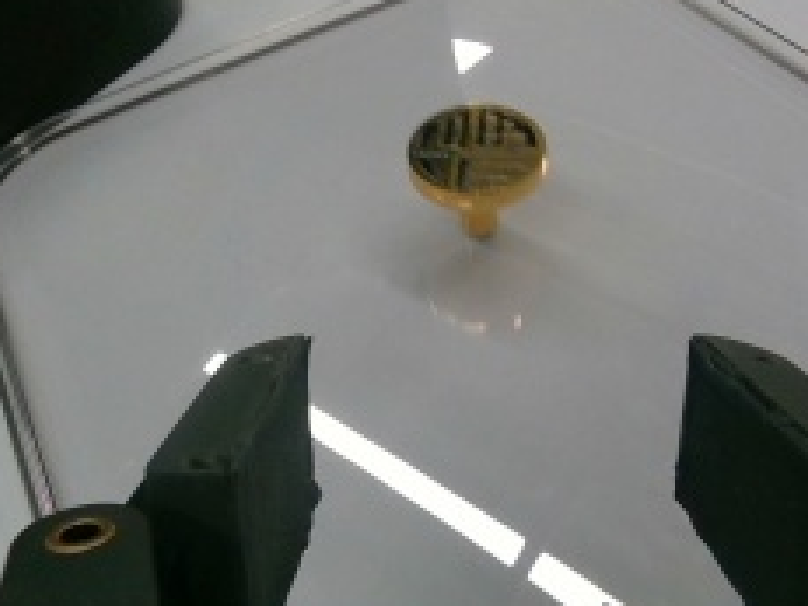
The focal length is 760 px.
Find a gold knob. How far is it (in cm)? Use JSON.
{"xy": [477, 152], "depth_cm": 17.9}
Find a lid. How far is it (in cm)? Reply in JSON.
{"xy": [746, 278], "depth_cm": 19.4}
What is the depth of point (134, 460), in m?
0.180
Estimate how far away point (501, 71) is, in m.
0.253
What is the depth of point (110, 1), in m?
0.253
